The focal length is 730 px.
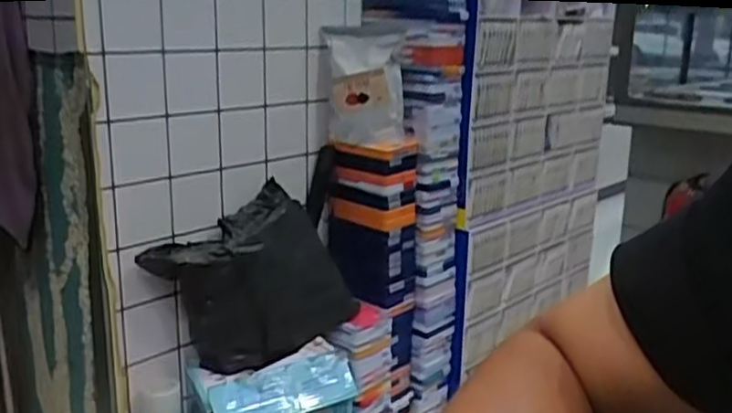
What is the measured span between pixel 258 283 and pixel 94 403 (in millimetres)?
348

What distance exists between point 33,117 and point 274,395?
0.61 meters

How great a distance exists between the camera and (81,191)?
1195 mm

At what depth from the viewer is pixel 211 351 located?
1.30 metres

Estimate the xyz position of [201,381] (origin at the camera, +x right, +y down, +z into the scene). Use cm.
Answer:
(-28.4, 30.2, 125.7)

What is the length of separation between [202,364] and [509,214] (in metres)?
0.77

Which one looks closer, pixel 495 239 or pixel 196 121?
pixel 196 121

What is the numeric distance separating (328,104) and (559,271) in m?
0.81

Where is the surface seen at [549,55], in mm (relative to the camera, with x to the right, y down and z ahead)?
(431, -354, 1707)

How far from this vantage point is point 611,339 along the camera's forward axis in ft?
1.14

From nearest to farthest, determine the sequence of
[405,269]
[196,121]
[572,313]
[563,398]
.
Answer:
[563,398], [572,313], [196,121], [405,269]

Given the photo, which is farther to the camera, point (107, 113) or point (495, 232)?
point (495, 232)

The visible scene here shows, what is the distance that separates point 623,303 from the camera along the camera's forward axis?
32.8 cm

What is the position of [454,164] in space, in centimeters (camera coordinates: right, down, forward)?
(18.2, -8.6, 150.8)

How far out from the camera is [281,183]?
1366mm

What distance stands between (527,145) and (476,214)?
0.25 metres

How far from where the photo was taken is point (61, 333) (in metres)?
1.32

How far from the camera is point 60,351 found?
1.33 meters

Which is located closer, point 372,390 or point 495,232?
point 372,390

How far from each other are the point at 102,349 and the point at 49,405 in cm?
26.6

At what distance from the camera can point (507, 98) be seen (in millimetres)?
1593

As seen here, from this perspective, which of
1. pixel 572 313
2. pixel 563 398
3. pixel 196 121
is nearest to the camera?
pixel 563 398

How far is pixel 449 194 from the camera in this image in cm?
152.0
